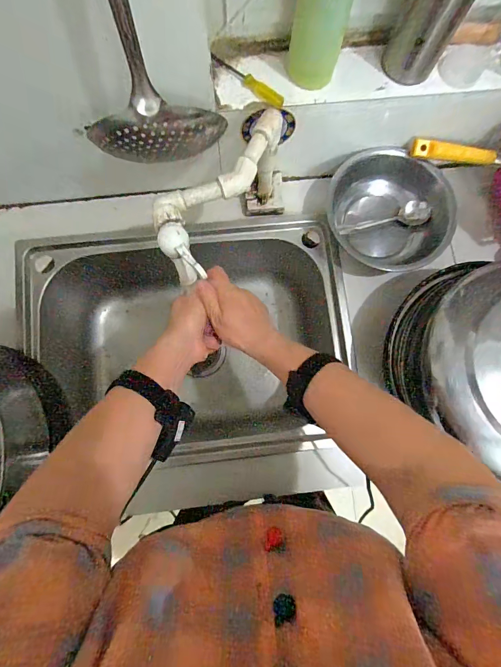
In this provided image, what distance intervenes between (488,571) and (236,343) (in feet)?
0.996

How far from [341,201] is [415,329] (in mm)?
262

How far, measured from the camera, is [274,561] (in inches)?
10.98

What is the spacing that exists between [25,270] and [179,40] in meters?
0.413

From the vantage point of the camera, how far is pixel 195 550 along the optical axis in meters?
0.293

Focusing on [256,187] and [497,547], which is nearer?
[497,547]

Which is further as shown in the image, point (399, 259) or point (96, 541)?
point (399, 259)

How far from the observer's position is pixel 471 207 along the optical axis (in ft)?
2.066

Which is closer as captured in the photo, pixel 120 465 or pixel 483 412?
pixel 120 465

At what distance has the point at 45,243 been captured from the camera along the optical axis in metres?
0.578

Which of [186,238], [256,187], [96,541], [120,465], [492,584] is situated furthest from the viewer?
[256,187]

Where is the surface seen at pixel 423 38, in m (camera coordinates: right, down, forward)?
(0.212, -0.363, 0.422)

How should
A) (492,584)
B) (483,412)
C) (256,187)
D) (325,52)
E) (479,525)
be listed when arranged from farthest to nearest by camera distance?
(256,187) > (325,52) > (483,412) > (479,525) > (492,584)

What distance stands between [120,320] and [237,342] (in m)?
0.431

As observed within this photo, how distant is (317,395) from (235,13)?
47.7cm

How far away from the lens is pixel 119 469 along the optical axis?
0.979 feet

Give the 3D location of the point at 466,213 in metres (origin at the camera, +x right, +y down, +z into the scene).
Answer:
(0.399, -0.223, 0.635)

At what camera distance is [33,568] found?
0.206 metres

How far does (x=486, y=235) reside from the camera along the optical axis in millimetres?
621

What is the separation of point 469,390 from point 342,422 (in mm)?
186

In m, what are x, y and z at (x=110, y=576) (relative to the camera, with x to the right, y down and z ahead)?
(-0.101, 0.174, 0.246)

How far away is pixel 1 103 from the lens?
632mm

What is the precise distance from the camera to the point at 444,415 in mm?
423
